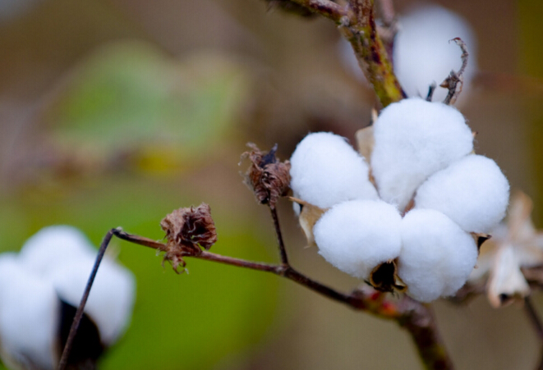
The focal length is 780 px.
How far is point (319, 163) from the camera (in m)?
0.24
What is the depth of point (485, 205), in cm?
22.5
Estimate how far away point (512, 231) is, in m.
0.30
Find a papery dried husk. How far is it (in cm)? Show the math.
Position in the image: (506, 279)
Endpoints: (506, 246), (506, 304)
Size in pixels = 304 - 246 = 58 px
Real size ≈ 2.1 cm
Depth = focal length × real size / size in pixels = 780 × 2.1 / 58 = 28.2 cm
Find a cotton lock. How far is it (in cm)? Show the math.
Position in the image: (416, 146)
Endpoints: (377, 188), (452, 107)
Size in pixels = √((452 - 377)² + (188 - 107)²) = 110 px
Real size ≈ 3.4 cm
Depth = focal length × real size / size in pixels = 780 × 3.4 / 110 = 24.1 cm
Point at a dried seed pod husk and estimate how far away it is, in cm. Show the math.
Position in the image: (188, 233)
Endpoints: (167, 260), (208, 205)
Size in pixels = √((208 - 167)² + (260 - 205)²) = 69 px
Real size ≈ 2.1 cm
Depth = focal length × real size / size in pixels = 780 × 2.1 / 69 = 23.7 cm
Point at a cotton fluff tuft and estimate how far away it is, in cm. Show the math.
Position in the image: (73, 273)
Endpoints: (34, 235), (130, 319)
Size in pixels = √((130 - 34)² + (319 - 235)²) = 128 px
Real size ≈ 5.3 cm
Depth = focal length × real size / size in pixels = 780 × 5.3 / 128 = 32.3 cm
